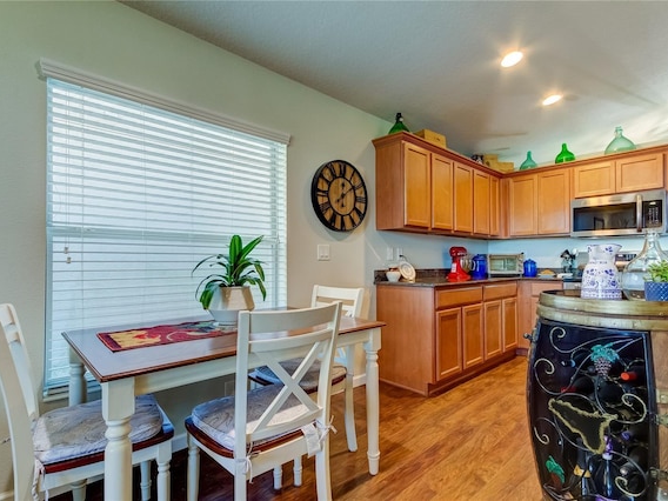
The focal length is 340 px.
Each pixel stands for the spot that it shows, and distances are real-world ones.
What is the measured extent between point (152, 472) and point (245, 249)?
1.23 m

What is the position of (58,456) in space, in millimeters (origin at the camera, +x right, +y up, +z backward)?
(-864, -649, -1102)

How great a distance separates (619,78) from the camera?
2414 mm

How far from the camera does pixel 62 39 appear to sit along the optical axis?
1.68 metres

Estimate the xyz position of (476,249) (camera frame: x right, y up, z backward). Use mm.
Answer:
(1852, 7, -4312)

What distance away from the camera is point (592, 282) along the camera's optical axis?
4.00 feet

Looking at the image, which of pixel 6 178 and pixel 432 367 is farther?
pixel 432 367

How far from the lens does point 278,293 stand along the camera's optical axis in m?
2.44

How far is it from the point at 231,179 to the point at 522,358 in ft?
11.3

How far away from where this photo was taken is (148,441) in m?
1.23

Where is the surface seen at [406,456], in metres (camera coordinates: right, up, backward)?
(0.40, -1.12, -1.83)

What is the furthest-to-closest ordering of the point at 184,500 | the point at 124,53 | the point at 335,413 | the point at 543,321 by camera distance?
the point at 335,413 > the point at 124,53 > the point at 184,500 > the point at 543,321

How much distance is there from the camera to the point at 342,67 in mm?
2351

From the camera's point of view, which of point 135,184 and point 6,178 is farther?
point 135,184

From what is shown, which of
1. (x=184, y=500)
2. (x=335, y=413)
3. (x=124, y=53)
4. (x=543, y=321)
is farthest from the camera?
(x=335, y=413)

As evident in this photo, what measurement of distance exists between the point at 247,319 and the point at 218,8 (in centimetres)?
170

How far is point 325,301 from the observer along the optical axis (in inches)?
92.6

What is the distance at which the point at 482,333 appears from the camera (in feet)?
10.3

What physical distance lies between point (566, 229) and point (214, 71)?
3.74 metres

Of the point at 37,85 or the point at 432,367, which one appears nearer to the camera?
the point at 37,85

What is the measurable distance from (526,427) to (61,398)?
257cm

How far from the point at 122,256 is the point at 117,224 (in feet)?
0.57

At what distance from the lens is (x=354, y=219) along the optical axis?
2864 mm
